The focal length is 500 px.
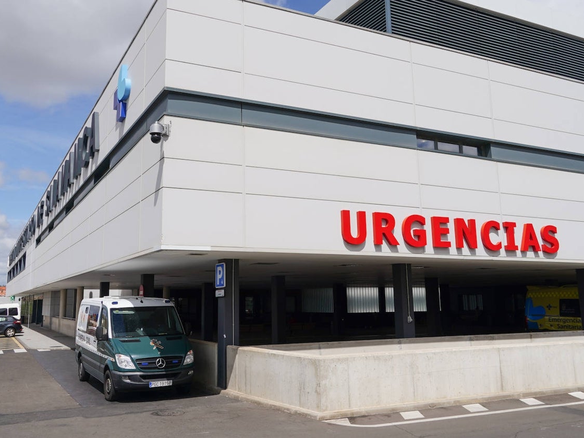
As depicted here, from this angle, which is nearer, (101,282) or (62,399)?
(62,399)

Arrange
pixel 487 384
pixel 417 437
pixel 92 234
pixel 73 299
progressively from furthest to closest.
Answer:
1. pixel 73 299
2. pixel 92 234
3. pixel 487 384
4. pixel 417 437

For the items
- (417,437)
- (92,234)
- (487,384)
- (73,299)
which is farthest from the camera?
(73,299)

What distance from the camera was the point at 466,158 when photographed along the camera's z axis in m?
16.5

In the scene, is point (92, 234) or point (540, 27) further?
point (540, 27)

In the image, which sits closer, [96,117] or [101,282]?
[96,117]

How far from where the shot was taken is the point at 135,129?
14983 millimetres

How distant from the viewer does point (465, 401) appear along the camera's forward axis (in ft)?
35.6

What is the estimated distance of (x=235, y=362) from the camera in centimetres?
1259

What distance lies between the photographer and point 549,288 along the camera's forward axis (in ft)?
93.4

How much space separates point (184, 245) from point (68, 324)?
93.3 ft

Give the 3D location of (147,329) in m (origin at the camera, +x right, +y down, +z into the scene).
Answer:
(-3.76, 2.88, 12.97)

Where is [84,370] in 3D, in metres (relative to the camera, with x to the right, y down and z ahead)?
(-6.30, 4.60, 15.10)

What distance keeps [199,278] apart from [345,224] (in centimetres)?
1272

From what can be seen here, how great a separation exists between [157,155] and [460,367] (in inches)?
345

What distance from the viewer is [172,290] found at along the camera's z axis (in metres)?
43.1

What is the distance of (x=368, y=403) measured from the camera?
10.0 m

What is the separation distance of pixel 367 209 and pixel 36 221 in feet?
119

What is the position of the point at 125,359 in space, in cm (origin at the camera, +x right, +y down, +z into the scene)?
(-394, 331, 1176)

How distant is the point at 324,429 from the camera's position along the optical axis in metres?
8.79

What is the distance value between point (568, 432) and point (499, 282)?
81.9 ft

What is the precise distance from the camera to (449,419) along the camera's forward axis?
952 cm

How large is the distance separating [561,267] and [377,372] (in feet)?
42.6
